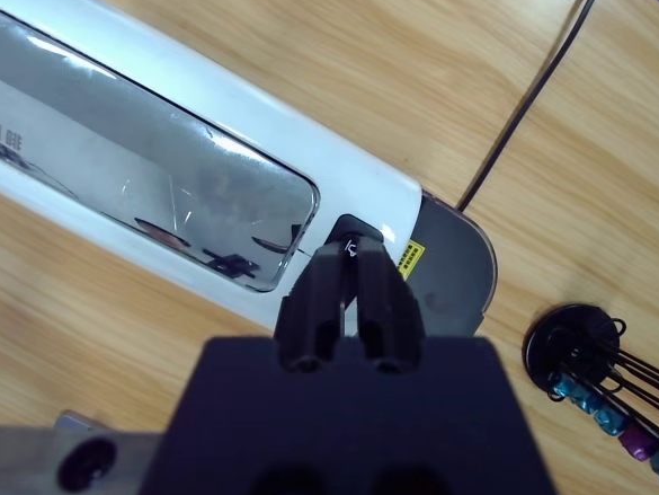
- which nearer the point at <624, 121> or the point at <230, 279>: point at <230, 279>
- which nearer the point at <597, 200> or the point at <468, 316>: point at <468, 316>
- which nearer the point at <91, 423> or the point at <549, 127>: point at <549, 127>
